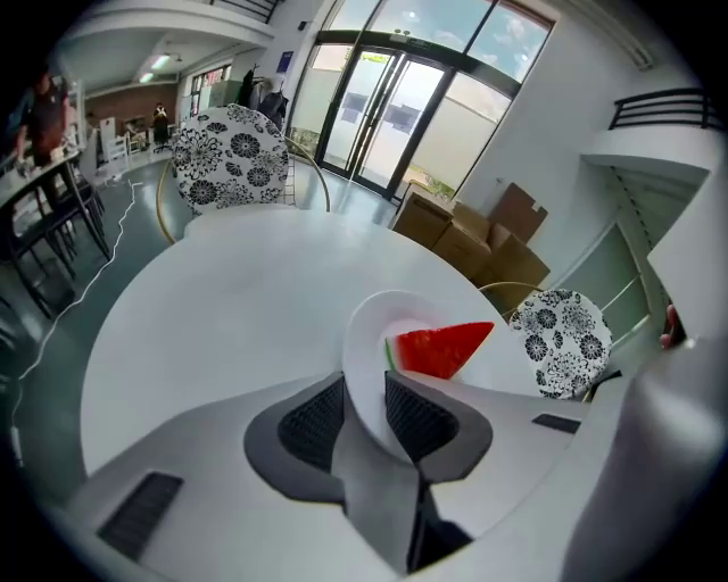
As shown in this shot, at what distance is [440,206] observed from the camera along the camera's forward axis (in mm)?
1425

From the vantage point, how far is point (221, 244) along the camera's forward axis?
0.142 meters

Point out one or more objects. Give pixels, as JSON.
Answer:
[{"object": "small white plate", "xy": [371, 330]}]

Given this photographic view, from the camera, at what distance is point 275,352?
0.105 metres

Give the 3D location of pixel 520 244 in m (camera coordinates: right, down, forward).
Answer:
(1.650, -0.472, 1.438)

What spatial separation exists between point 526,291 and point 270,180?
8.401 ft

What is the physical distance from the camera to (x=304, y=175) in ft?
7.427

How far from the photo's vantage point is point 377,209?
2.221 meters

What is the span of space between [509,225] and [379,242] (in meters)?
2.444

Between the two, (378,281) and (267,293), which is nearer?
(267,293)

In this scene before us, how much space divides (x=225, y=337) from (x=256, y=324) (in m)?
0.023

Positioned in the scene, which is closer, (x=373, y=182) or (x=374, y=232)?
(x=374, y=232)

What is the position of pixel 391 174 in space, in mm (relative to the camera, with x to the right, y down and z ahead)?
(426, -1867, 2474)

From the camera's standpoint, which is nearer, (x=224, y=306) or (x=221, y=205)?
(x=224, y=306)

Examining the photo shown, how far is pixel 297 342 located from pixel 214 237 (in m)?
0.149

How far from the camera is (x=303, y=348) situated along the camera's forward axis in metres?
0.115

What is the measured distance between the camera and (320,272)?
6.72 inches

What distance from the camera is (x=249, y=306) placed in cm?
11.8
